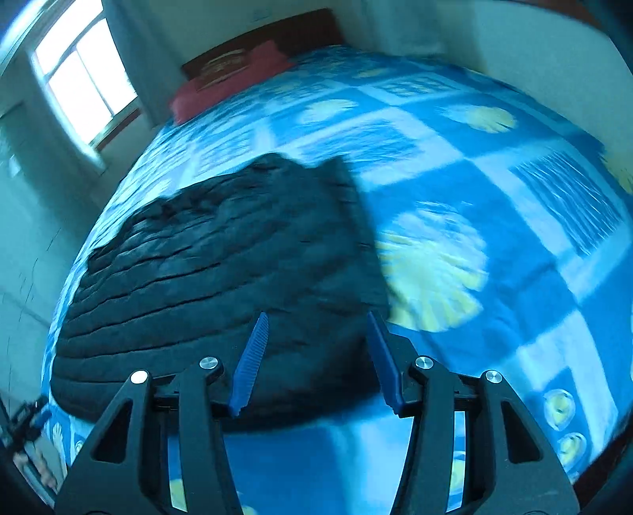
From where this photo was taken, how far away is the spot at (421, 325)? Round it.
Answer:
17 cm
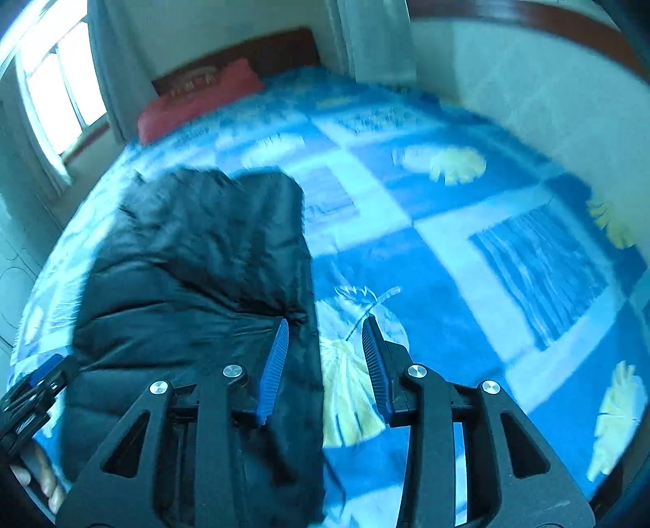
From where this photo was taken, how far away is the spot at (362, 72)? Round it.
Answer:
57 cm
